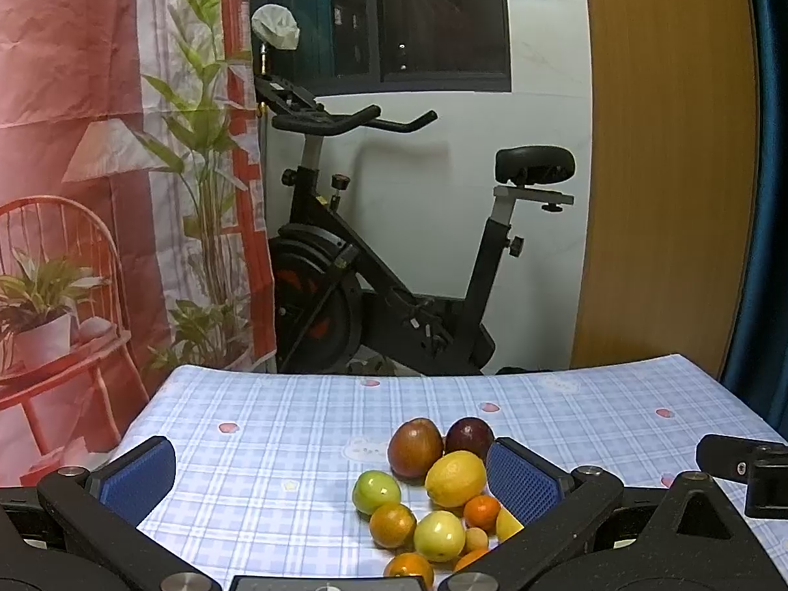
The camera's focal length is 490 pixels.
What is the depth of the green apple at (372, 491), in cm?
46.9
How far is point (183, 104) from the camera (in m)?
1.021
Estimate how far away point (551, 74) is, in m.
1.135
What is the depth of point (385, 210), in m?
1.568
